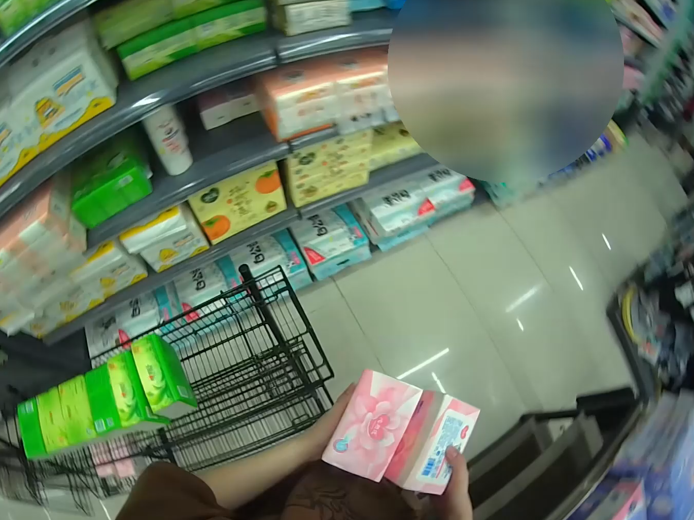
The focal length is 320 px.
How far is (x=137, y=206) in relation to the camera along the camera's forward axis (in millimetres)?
713

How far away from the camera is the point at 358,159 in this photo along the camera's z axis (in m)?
1.060

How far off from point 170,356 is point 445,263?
5.520 feet

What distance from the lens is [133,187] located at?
0.642 metres

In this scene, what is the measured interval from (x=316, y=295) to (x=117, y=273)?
922mm

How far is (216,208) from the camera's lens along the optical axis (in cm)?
91.8

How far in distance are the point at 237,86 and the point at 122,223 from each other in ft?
1.731

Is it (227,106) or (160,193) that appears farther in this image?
(227,106)

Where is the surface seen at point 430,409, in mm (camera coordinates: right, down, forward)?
(120, 206, 394)

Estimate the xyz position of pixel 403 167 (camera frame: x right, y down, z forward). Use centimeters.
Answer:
(28.6, -45.8, 150.4)

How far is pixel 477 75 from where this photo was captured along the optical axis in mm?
1596

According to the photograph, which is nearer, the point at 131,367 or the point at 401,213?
the point at 131,367

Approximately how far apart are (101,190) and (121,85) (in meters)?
0.262

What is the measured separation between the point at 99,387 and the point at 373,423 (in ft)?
1.868

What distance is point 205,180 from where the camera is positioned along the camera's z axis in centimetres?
78.5

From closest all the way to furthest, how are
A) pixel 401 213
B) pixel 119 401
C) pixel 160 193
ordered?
1. pixel 119 401
2. pixel 160 193
3. pixel 401 213

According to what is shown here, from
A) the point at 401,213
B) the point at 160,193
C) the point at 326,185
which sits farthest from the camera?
the point at 401,213

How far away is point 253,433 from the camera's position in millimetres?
1070

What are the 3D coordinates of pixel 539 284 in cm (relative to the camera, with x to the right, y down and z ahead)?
(150.0, 17.0, 211.2)

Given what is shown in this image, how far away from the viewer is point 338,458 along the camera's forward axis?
1.137ft

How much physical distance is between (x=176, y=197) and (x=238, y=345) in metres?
0.474

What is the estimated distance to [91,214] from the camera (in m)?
0.606

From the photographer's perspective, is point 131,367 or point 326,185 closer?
point 131,367
